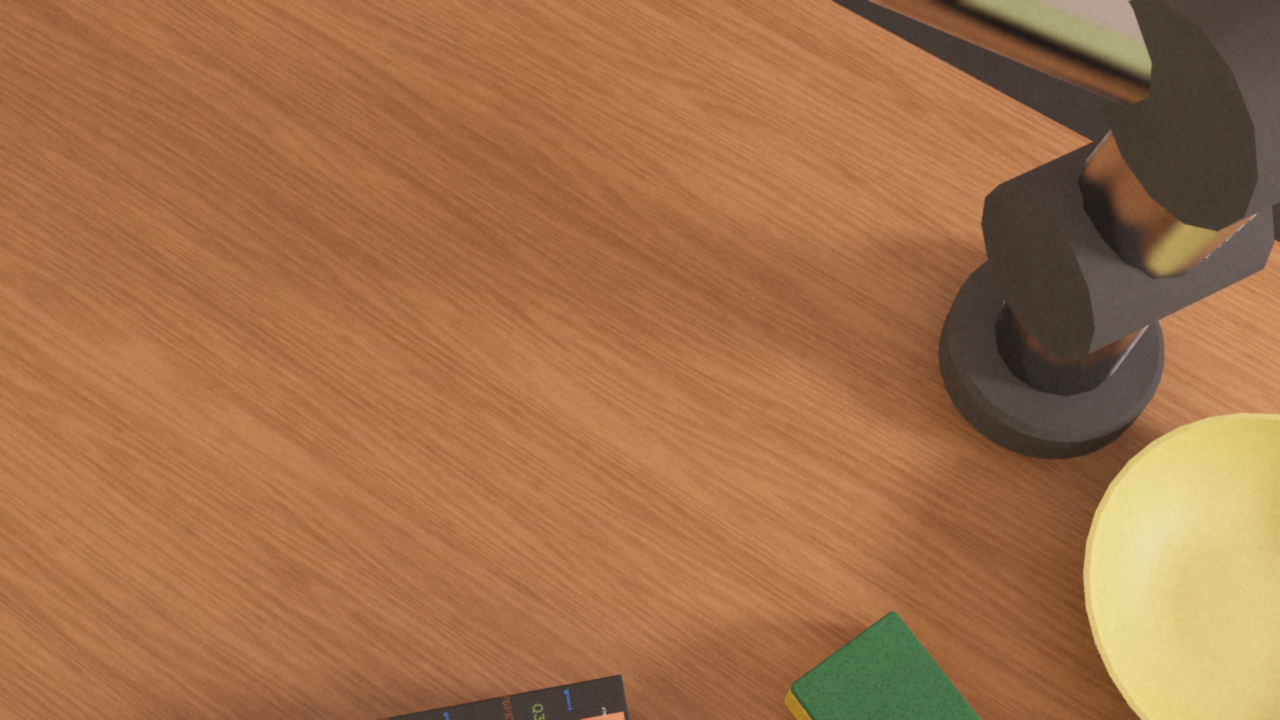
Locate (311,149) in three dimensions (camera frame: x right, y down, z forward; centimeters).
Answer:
(-19.0, -12.2, 89.6)

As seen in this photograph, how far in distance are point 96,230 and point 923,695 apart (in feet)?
1.70

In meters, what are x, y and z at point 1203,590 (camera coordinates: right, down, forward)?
(0.288, 0.118, 0.792)

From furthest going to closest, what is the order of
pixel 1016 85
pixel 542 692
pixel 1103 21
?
pixel 1016 85 > pixel 542 692 > pixel 1103 21

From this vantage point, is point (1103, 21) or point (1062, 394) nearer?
point (1103, 21)

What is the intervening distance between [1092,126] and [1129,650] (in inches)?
52.54

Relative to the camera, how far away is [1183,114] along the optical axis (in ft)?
1.76

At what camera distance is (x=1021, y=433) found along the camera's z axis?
0.80 meters

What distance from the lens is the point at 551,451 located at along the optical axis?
82.4cm

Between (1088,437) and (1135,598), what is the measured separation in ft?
0.28

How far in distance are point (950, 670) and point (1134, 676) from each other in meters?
0.09

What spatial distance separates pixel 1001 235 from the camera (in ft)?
2.34

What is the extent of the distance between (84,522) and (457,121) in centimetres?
30.5

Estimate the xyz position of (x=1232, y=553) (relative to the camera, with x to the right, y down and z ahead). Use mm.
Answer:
(306, 100, 799)

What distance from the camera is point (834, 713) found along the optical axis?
0.73 m

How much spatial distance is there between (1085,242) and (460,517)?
1.141 ft

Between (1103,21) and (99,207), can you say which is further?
(99,207)

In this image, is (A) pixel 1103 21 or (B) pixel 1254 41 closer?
(B) pixel 1254 41

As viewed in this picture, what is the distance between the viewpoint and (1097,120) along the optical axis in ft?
6.51

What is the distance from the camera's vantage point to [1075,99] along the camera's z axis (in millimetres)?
1997

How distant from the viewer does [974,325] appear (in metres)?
0.81

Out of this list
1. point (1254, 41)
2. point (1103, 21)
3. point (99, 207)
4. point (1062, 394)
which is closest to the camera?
point (1254, 41)

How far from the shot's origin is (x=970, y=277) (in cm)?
83.0
